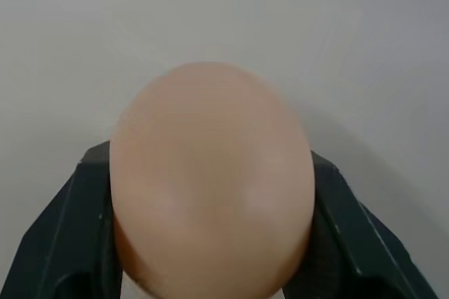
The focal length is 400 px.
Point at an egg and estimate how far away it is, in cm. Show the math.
Location: (212, 161)
Opposite edges: (111, 188), (314, 188)
Span in pixels = 314 − 111 = 203 px
Physical span ≈ 3.4 cm
Depth = focal length × physical span ÷ span in pixels = 400 × 3.4 ÷ 203 = 6.7 cm
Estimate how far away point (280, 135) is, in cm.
6.9
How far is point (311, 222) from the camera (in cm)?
6.7
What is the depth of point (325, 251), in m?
0.062
